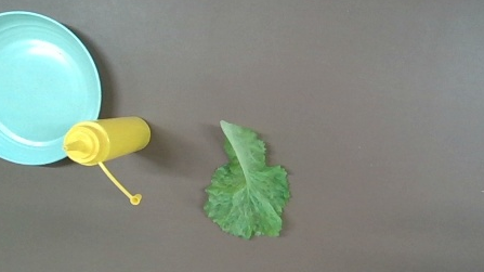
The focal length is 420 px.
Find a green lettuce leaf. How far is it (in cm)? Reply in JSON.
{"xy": [248, 191], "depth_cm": 56.6}
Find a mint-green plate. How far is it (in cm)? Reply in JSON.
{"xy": [24, 73], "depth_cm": 56.0}
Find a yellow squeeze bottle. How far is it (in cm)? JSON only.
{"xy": [96, 142], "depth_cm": 43.1}
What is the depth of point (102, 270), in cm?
60.9
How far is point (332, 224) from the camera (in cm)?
59.2
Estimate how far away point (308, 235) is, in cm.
59.5
